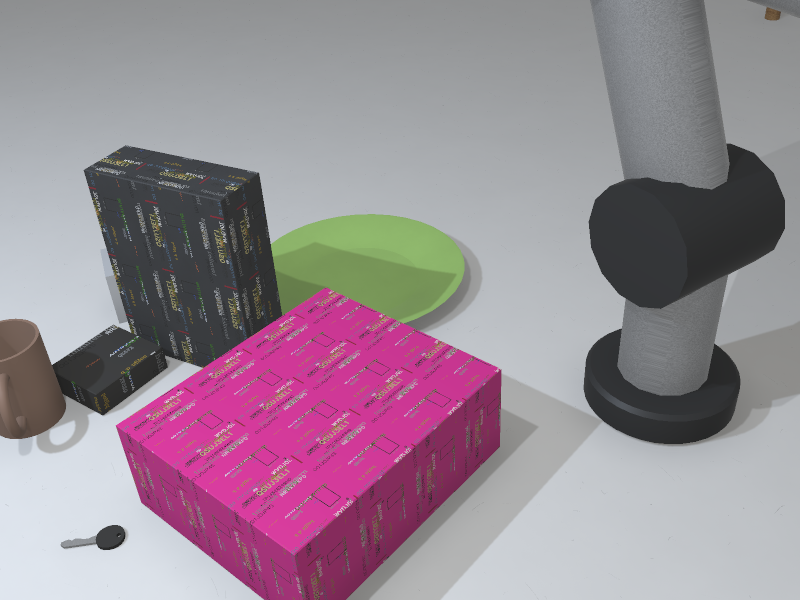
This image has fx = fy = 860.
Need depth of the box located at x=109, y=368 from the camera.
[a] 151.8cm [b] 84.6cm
[b] 84.6cm
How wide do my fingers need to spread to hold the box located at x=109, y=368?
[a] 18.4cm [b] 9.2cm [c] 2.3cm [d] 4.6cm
[b] 9.2cm
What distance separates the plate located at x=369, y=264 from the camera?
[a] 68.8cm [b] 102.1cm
[b] 102.1cm
